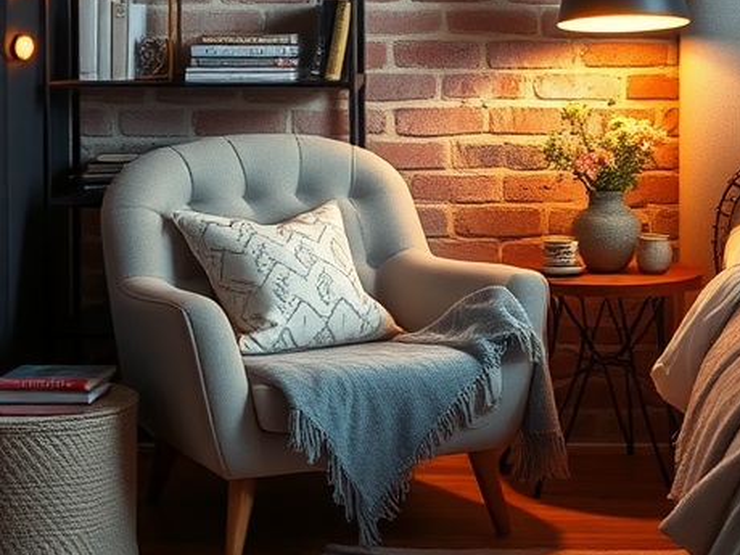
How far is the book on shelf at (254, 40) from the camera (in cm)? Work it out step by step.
Edge pixels: (195, 41), (300, 41)
Physical size ≈ 26.8 cm
Size in pixels = 300 - 195 = 105 px
Focal length ≈ 1620 px
Depth = focal length × physical size / size in pixels = 1620 × 26.8 / 105 = 413.5 cm
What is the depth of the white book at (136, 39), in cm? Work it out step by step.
Edge pixels: (135, 1), (135, 78)
Physical size ≈ 19.8 cm
Size in pixels = 78 - 1 = 77 px
Depth = focal length × physical size / size in pixels = 1620 × 19.8 / 77 = 416.6 cm
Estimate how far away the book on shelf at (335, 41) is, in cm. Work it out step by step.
Edge pixels: (344, 0), (331, 83)
Physical size ≈ 21.3 cm
Size in pixels = √((344 - 331)² + (83 - 0)²) = 84 px
Depth = focal length × physical size / size in pixels = 1620 × 21.3 / 84 = 410.8 cm
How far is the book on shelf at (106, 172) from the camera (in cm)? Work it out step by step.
Edge pixels: (85, 190), (125, 152)
Physical size ≈ 14.3 cm
Size in pixels = √((125 - 85)² + (190 - 152)²) = 55 px
Depth = focal length × physical size / size in pixels = 1620 × 14.3 / 55 = 421.2 cm
